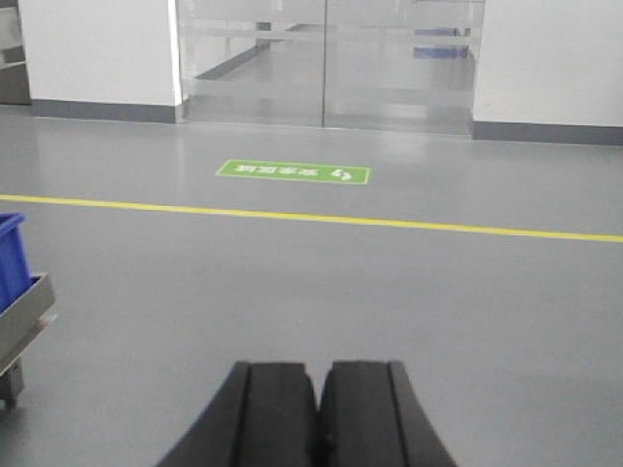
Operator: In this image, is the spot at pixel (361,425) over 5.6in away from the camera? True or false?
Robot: False
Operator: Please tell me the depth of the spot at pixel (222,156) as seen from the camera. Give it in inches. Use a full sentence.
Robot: Measured from the camera, the spot at pixel (222,156) is 137.5in away.
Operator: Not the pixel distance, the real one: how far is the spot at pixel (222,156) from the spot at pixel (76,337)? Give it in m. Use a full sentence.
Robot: The spot at pixel (222,156) and the spot at pixel (76,337) sit about 1.793m from each other.
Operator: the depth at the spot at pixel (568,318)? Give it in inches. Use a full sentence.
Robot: In this image, the depth of the spot at pixel (568,318) is roughly 78.3in.
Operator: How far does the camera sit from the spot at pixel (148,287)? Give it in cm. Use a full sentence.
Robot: The spot at pixel (148,287) is at a depth of 212.9cm.
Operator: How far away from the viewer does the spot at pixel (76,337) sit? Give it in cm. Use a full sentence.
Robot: Seen from the camera, the spot at pixel (76,337) lies at a depth of 184.6cm.
